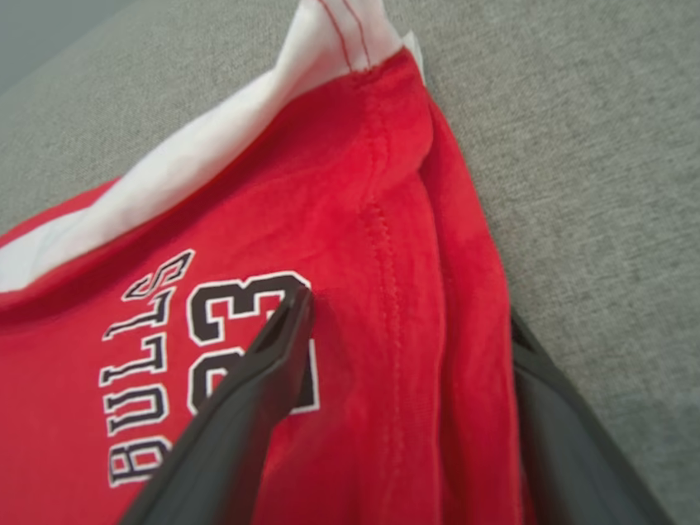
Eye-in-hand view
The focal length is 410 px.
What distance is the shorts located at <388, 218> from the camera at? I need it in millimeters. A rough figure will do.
96 millimeters from the camera.
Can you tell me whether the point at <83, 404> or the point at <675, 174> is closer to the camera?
The point at <675, 174> is closer.
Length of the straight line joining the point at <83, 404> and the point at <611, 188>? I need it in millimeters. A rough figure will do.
About 143 millimeters, straight-line.
